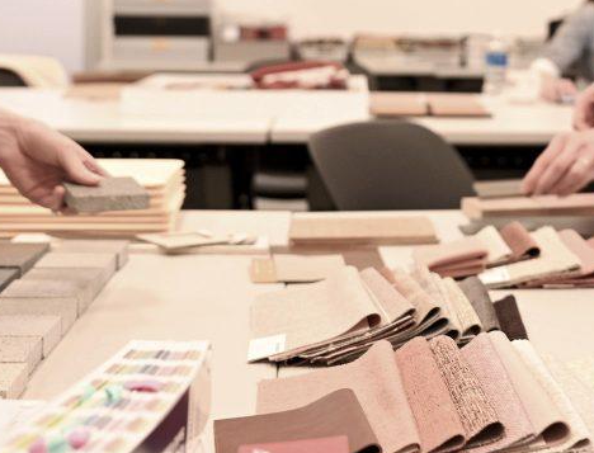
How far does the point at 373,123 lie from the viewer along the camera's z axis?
9.37 feet

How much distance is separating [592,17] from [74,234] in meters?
3.93

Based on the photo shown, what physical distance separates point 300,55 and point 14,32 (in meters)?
1.69

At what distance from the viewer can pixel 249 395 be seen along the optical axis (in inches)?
48.8

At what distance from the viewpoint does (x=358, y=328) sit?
4.47 ft

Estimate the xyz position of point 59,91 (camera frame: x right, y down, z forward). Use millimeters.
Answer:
(-876, -495, 4199)

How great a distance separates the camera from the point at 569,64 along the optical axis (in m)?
5.49

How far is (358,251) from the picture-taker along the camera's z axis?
1.91 metres

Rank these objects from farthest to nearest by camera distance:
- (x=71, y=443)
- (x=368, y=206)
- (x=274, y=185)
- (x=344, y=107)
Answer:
(x=274, y=185), (x=344, y=107), (x=368, y=206), (x=71, y=443)

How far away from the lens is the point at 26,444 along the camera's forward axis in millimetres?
693

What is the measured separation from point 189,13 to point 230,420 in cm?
547

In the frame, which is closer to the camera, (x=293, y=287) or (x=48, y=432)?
(x=48, y=432)

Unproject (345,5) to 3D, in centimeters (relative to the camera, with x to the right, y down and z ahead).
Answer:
(29, -131, 691)

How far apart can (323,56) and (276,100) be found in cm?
302

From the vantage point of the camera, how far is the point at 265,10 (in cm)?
690

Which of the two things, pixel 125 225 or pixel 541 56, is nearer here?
pixel 125 225

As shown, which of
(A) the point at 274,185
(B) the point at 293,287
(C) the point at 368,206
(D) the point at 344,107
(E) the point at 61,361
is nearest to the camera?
(E) the point at 61,361

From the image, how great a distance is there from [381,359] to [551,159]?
3.18ft

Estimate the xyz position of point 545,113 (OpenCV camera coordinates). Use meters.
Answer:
(0.81, -0.37, 3.82)

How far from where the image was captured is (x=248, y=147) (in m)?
3.38

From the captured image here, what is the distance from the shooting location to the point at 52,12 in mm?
6734

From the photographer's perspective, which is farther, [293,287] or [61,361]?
[293,287]

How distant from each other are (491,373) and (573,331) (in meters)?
0.36
